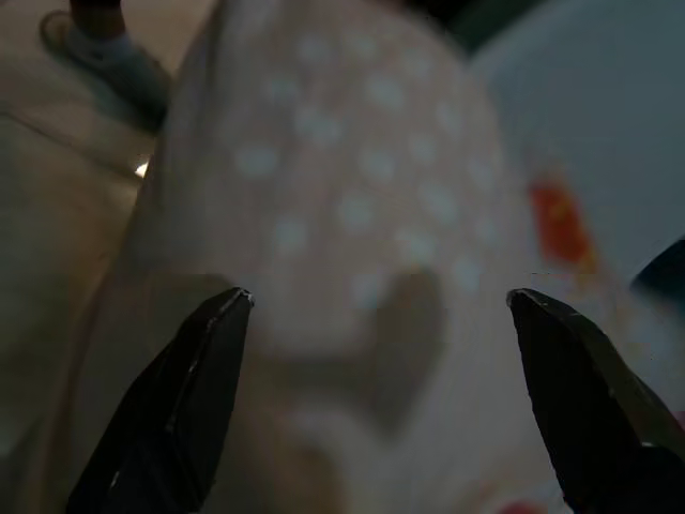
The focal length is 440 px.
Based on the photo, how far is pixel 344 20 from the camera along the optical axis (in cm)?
18.5

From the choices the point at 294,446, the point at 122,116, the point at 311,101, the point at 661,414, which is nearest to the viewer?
the point at 661,414

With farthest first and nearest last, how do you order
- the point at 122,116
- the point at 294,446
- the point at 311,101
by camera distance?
the point at 122,116 > the point at 311,101 > the point at 294,446

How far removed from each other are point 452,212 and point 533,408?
0.263 ft

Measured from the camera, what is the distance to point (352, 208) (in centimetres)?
14.5

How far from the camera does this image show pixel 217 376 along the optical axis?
0.294 feet

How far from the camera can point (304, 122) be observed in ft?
0.52

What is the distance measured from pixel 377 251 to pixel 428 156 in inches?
1.96

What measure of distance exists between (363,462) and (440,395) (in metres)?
0.03

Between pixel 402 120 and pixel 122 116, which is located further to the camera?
pixel 122 116

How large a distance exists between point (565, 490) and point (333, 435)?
6.0 cm

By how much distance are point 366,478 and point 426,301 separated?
0.06m

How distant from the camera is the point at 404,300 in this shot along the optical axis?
0.14 meters

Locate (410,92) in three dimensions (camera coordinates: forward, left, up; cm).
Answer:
(17.9, -2.5, 6.6)

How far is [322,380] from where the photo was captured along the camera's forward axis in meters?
0.13

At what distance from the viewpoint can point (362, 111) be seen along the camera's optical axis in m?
0.17

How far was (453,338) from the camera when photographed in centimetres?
14.1

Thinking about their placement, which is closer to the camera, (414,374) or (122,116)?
(414,374)

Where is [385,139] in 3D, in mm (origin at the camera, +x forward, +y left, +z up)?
(162, -14, 42)

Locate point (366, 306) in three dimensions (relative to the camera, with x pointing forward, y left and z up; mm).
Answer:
(135, -5, -16)

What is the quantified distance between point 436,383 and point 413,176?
2.85 inches

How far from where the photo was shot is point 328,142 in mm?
156

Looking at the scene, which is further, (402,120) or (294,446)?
(402,120)
